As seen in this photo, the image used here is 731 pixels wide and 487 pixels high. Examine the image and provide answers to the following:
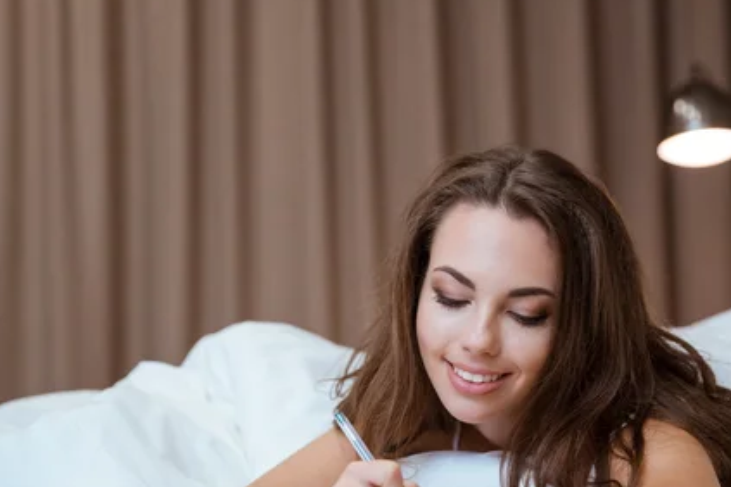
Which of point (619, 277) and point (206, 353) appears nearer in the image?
point (619, 277)

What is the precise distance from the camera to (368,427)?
1363mm

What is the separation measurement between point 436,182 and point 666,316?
1.83 meters

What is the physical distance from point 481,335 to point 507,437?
0.82 feet

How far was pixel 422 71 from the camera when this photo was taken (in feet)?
9.60

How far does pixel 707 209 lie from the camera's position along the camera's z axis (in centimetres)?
304

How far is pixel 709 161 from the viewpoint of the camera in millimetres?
2625

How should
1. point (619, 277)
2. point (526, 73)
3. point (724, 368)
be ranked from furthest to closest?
1. point (526, 73)
2. point (724, 368)
3. point (619, 277)

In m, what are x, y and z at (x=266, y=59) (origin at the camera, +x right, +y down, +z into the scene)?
(-0.27, -0.50, 2.86)

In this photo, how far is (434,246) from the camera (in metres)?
1.32

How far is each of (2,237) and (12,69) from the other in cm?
46

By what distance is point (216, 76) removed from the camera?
2859mm

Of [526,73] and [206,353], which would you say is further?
[526,73]

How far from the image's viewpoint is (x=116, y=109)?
283 cm

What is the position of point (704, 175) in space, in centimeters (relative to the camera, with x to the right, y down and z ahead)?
(98, -20, 305)

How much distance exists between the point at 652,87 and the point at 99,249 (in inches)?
63.9

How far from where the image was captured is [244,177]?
284cm

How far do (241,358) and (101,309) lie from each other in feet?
3.68

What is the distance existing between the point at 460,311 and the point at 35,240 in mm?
1819

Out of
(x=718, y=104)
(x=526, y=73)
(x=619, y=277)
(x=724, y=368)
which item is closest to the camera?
(x=619, y=277)

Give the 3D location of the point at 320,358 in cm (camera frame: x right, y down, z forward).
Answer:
(-7, 19, 173)

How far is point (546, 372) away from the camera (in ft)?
4.00
